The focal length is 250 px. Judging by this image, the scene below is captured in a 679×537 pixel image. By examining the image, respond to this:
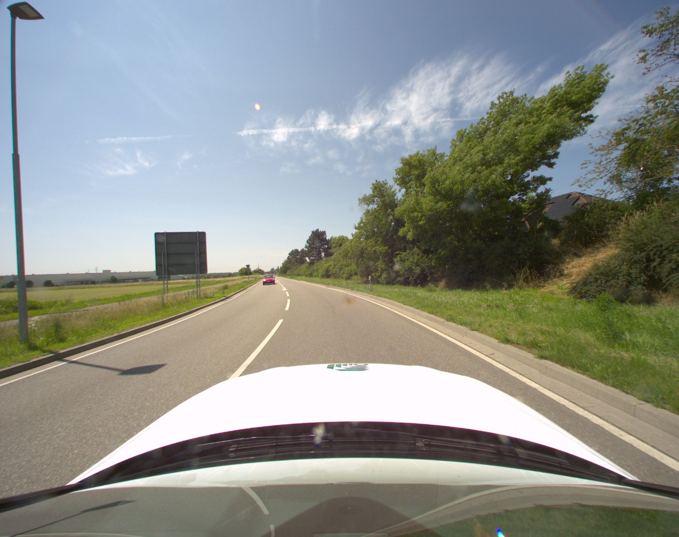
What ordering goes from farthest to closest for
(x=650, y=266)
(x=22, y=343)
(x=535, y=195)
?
(x=535, y=195) → (x=650, y=266) → (x=22, y=343)

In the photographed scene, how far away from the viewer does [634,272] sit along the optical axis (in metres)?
7.94

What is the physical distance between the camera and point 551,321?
5771 mm

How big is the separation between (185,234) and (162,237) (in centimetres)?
151

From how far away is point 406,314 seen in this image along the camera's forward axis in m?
8.43

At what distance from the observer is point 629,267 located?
8.27 metres

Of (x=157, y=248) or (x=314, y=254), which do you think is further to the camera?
(x=314, y=254)

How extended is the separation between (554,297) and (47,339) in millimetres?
15519

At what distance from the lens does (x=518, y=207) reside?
14160 millimetres

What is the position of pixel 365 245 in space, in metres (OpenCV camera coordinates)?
(2.01, -2.06, 24.46)

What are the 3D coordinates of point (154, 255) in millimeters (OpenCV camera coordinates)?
(-13087, -768, 17567)

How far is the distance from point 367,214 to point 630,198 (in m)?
17.1

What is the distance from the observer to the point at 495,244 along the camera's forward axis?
14.6 metres

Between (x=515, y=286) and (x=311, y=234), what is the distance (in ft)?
204

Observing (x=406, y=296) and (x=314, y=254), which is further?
(x=314, y=254)

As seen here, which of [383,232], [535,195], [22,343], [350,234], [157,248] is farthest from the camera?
[350,234]

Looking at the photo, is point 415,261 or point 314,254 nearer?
point 415,261

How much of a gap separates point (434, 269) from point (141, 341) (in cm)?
1836

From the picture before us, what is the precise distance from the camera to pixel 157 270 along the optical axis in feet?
57.8

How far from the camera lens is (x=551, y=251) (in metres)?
11.6

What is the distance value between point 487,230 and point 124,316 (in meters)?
17.5

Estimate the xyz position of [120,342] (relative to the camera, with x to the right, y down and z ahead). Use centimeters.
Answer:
(-595, 198, 675)

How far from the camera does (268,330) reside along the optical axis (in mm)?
6760
